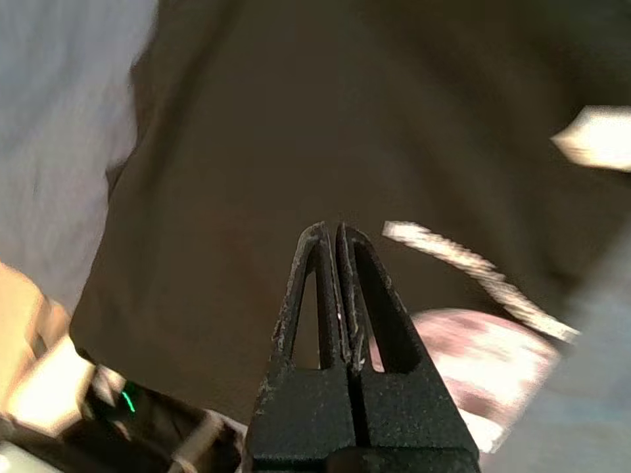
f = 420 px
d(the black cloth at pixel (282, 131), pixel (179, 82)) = 64 millimeters
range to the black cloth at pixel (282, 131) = 227 millimeters
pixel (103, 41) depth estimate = 234 millimeters
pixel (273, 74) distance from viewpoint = 218 millimeters
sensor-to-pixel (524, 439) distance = 265 millimeters
